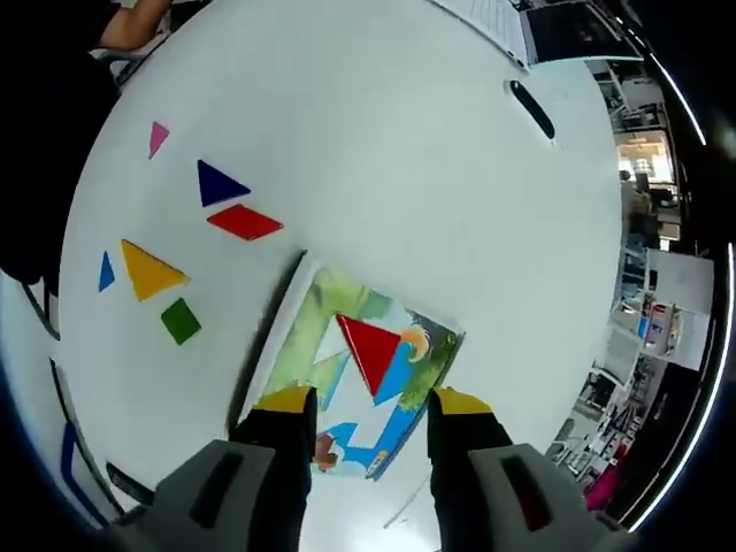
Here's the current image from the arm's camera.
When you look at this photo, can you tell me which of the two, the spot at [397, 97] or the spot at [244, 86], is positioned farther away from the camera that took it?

the spot at [397, 97]

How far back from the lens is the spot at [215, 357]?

about 17.1 cm

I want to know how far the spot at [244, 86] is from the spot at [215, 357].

about 24.3 cm

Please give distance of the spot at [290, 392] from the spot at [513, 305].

about 29.4 cm

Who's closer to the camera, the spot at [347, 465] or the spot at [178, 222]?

the spot at [178, 222]

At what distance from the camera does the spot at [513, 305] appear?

about 28.3 cm

